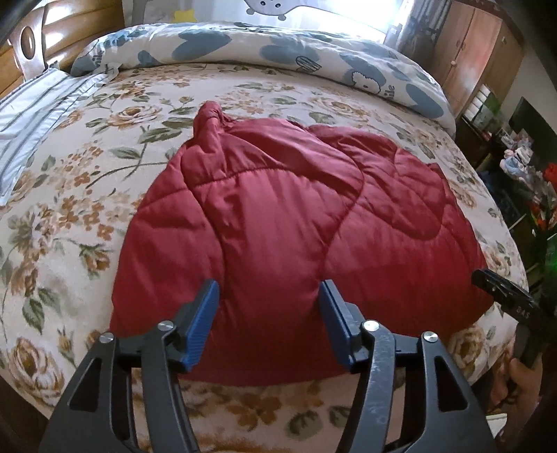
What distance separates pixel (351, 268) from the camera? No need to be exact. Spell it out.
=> fifteen centimetres
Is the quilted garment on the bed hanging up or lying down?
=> Lying down, spread out
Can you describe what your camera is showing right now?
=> A red quilted garment is spread out on a bed with a floral cover, with a patterned blue and white pillow or bolster behind it and black gripper fingers in the foreground.
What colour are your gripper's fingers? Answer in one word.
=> Black
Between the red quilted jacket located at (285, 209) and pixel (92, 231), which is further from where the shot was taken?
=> pixel (92, 231)
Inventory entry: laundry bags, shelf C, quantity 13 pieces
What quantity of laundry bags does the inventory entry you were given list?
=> 13 pieces
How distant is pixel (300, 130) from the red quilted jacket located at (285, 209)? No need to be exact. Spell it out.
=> fourteen centimetres
